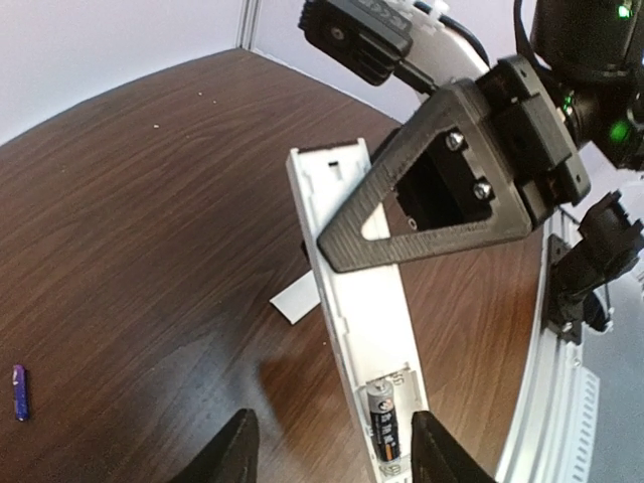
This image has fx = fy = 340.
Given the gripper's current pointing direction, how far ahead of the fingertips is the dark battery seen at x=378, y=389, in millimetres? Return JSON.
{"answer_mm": 24}
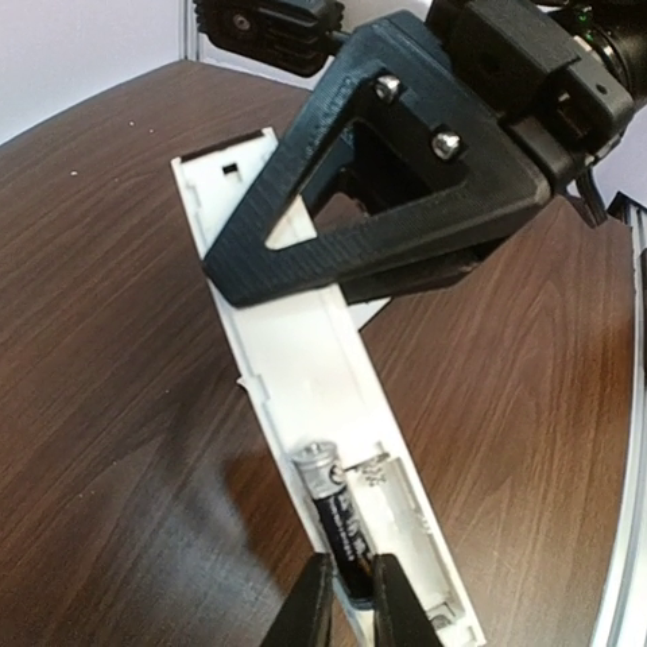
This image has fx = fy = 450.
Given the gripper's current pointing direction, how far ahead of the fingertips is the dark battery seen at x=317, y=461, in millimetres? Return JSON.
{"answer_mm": 14}
